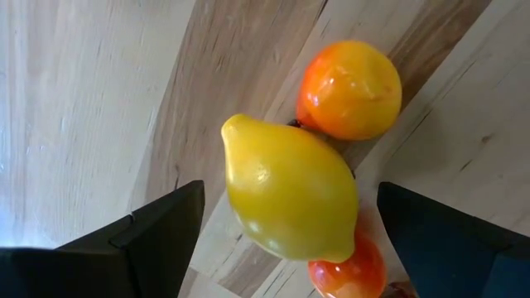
The separation between the fingertips and the yellow fruit at column 291, row 187 measures 1 inch.
